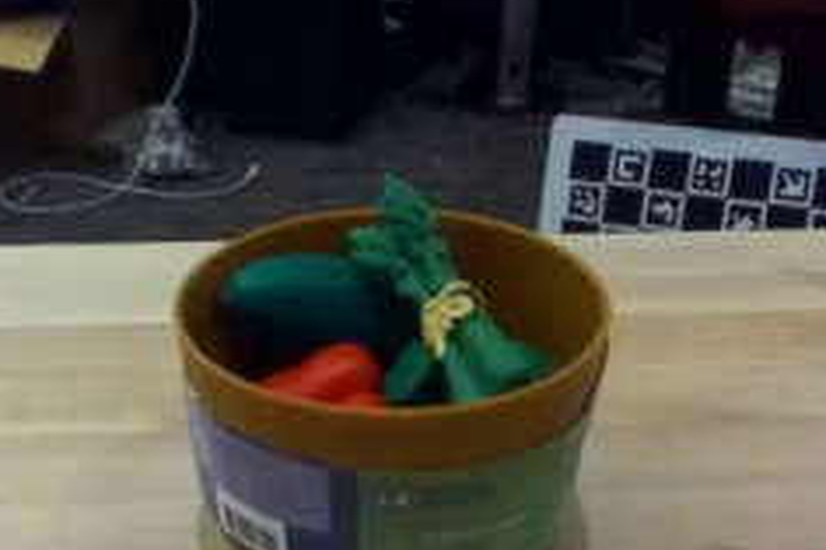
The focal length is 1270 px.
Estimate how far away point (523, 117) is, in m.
3.300
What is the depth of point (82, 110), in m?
3.104
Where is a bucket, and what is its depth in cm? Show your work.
Position in the image: (383, 509)
Edges: (190, 427), (582, 427)
Apparent size = 582 - 190 = 392 px
Actual size ≈ 12.5 cm
Depth = focal length * actual size / apparent size = 1270 * 12.5 / 392 = 40.5 cm
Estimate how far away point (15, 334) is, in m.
0.605
